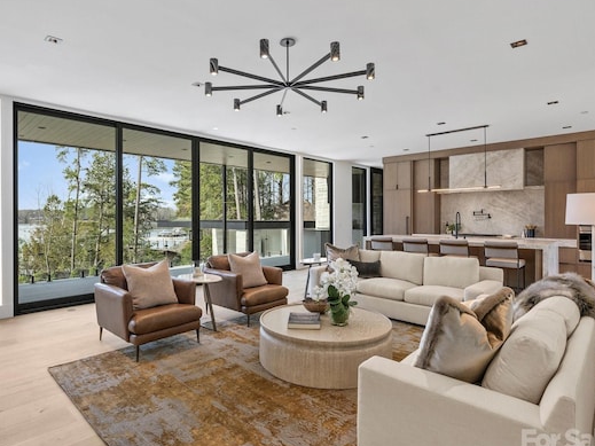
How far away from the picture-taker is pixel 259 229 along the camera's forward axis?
8.45 meters

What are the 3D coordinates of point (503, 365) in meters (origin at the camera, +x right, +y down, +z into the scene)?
(0.92, 0.64, 1.75)

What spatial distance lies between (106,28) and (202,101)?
2.07 metres

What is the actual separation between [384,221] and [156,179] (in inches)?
250

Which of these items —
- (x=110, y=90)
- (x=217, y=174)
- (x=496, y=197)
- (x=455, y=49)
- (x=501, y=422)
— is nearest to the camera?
(x=501, y=422)

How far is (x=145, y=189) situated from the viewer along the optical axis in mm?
6305

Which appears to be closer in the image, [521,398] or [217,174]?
[521,398]

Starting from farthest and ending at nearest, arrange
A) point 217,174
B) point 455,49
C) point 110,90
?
point 217,174 > point 110,90 > point 455,49

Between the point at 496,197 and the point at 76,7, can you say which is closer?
the point at 76,7

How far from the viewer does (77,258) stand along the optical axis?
5.66 metres

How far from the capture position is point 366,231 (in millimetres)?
12109

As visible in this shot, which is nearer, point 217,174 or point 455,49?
point 455,49

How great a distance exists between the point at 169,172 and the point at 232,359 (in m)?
4.31

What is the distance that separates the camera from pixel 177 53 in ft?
11.7

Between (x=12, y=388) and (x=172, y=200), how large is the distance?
428cm

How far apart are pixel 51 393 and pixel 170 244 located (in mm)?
4164

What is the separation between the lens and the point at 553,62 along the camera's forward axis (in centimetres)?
403

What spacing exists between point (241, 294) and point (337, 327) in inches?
62.0

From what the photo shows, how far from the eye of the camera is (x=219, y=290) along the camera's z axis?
15.2ft

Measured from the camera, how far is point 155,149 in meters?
6.61

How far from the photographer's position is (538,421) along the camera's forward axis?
1.51 metres

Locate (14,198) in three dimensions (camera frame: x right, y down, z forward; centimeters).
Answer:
(-383, -32, 477)

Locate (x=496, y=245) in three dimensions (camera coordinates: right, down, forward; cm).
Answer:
(312, 36, 611)
